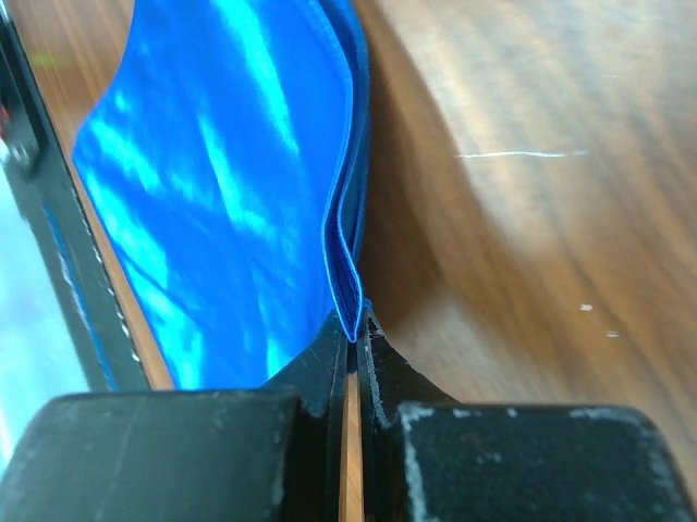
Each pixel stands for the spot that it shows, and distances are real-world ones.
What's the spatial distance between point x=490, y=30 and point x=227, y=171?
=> About 15.4 centimetres
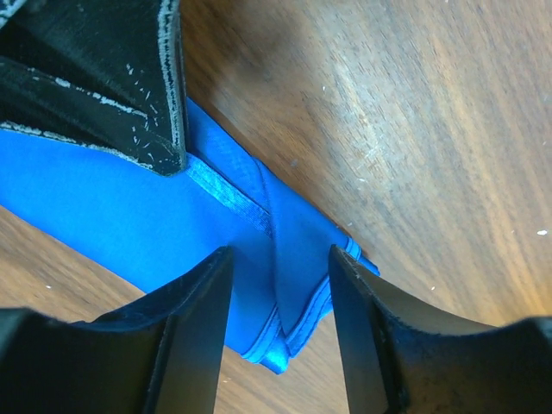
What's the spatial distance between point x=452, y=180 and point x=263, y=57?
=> About 10.5 centimetres
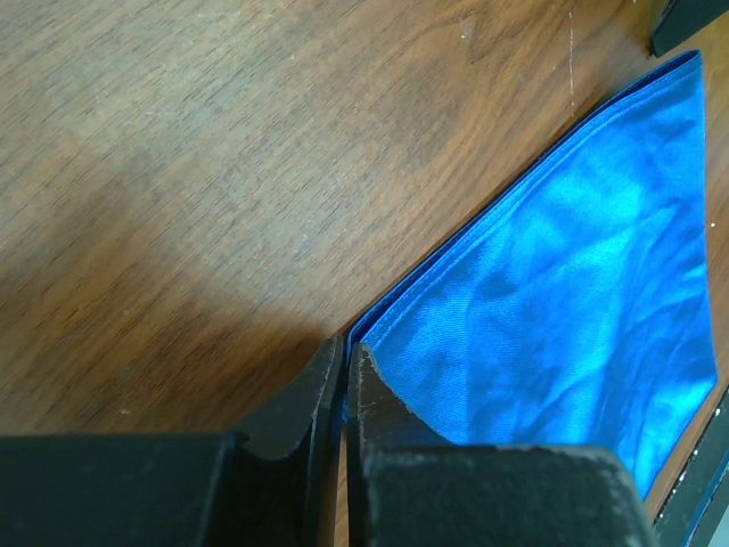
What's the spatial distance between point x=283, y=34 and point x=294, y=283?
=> About 7.6 centimetres
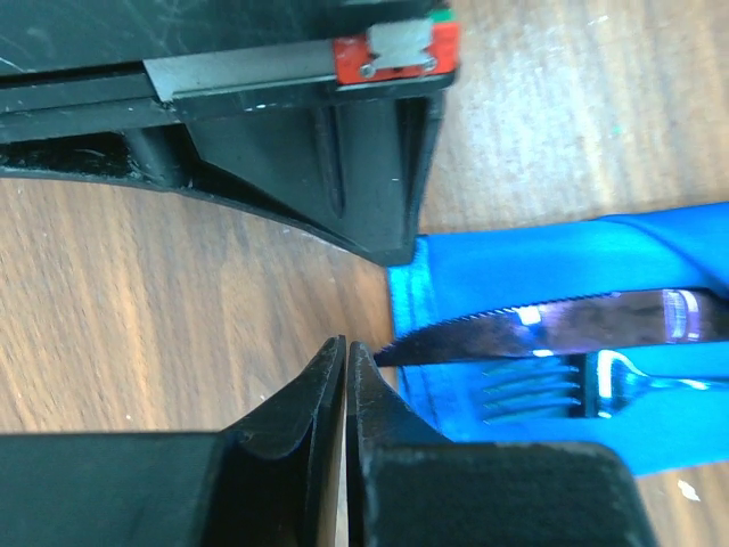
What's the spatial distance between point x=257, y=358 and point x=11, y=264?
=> About 10.5 centimetres
